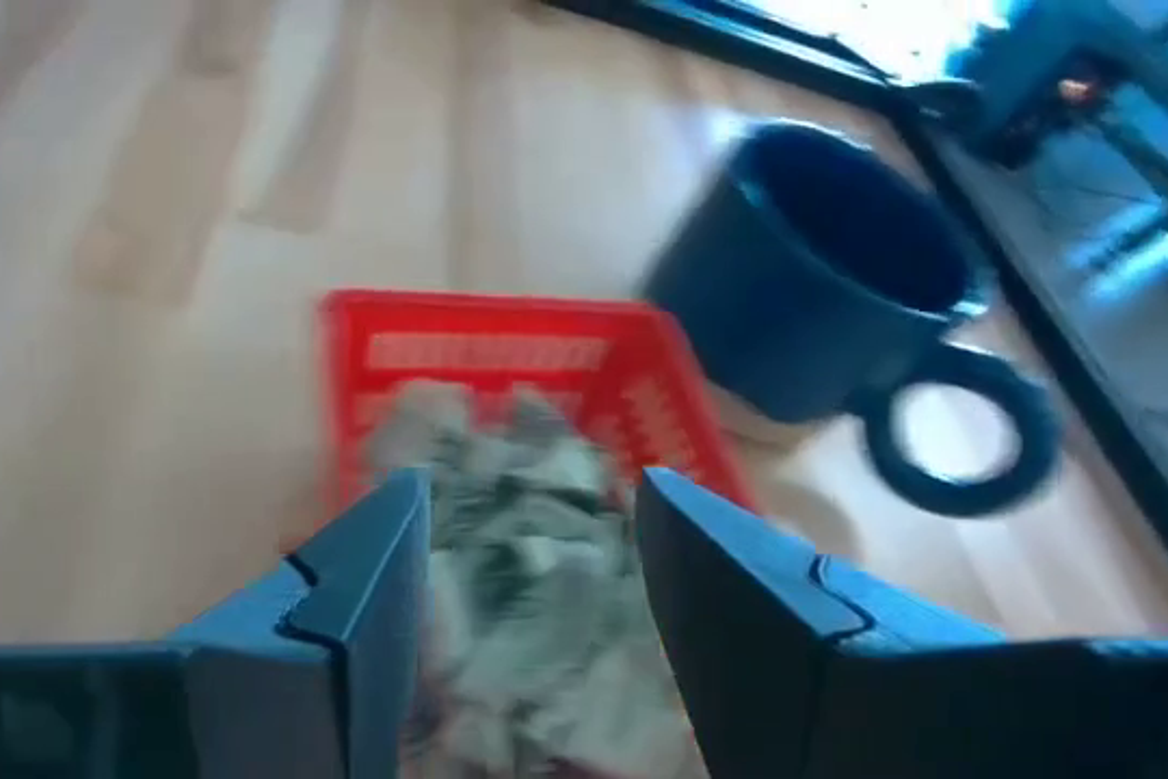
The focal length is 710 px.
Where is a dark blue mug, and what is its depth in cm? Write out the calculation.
Pixel: (816, 278)
Edge pixels: (702, 201), (1056, 454)
Apparent size = sqrt((1056 - 702)^2 + (454 - 201)^2) = 435 px
Actual size: about 14.4 cm
Distance from the camera = focal length * actual size / apparent size = 710 * 14.4 / 435 = 23.5 cm
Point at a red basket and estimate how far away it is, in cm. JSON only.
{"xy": [600, 353], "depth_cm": 22.8}
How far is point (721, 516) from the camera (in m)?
0.088
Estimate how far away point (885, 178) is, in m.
0.280
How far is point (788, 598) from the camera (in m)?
0.067
